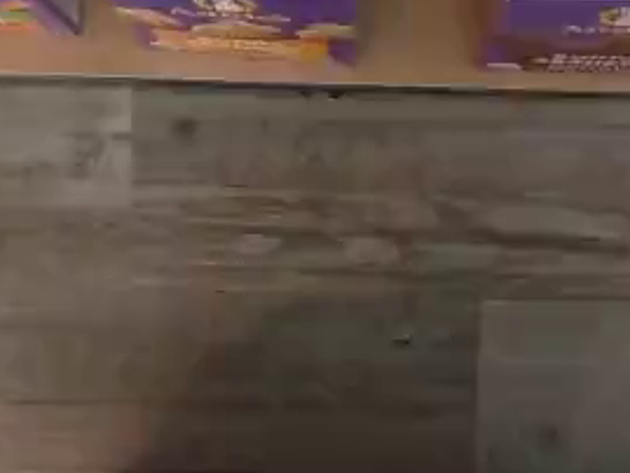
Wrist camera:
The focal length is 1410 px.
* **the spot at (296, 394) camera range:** 99.9 cm.
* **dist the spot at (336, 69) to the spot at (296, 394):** 23.3 cm.
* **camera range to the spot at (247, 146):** 101.1 cm.
